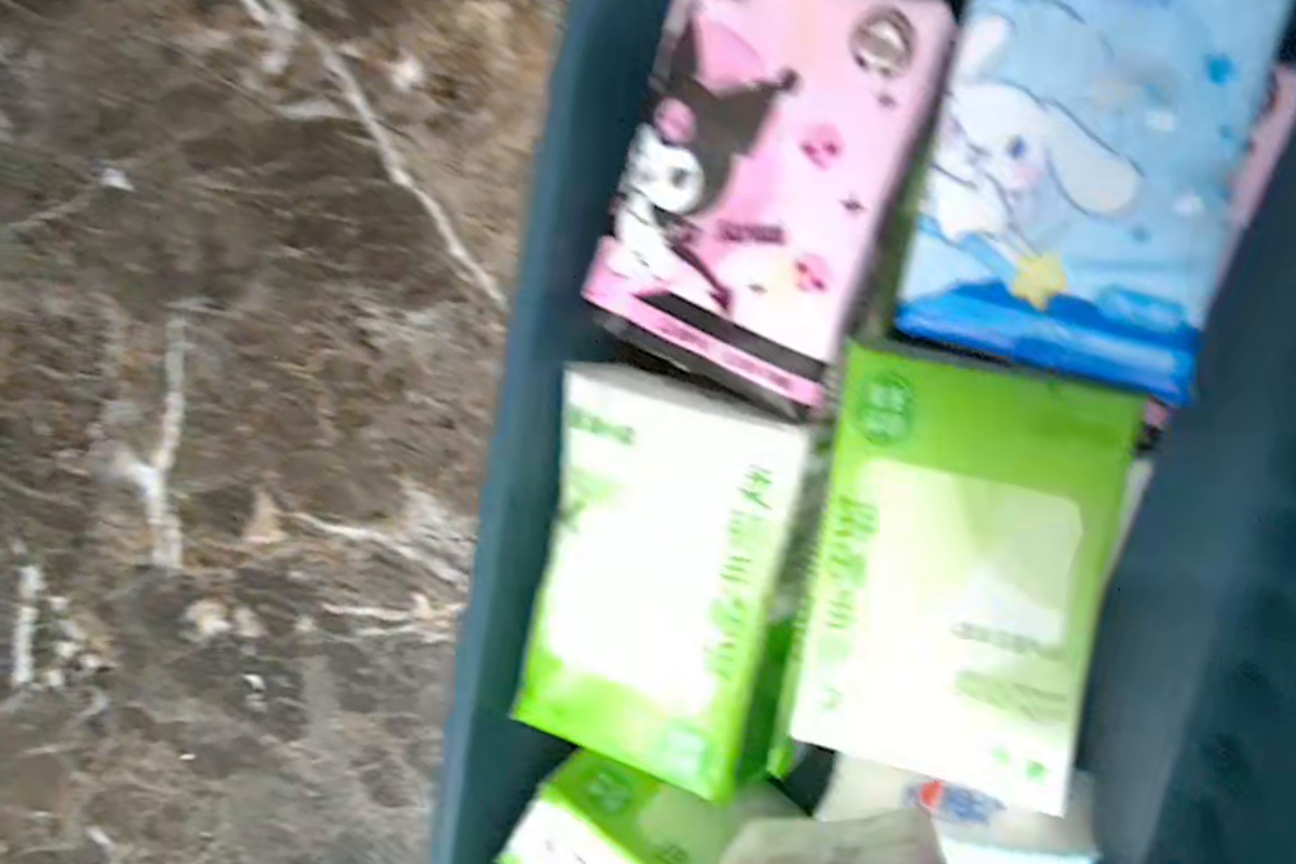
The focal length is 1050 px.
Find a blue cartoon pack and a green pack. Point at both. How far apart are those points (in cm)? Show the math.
Blue cartoon pack: pixel (1123, 14), depth ≈ 17.6 cm
Green pack: pixel (978, 463), depth ≈ 18.6 cm
Gap across the image ≈ 7.4 cm
Depth gap = 18.6 − 17.6 = 1.0 cm
Straight-line distance = √(gap across the image² + depth gap²) = √(7.4² + 1.0²) = 7.5 cm
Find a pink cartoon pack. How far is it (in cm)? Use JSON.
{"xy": [802, 53], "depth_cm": 18.8}
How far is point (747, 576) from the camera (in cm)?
20.1
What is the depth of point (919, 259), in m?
0.19
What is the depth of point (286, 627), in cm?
30.7
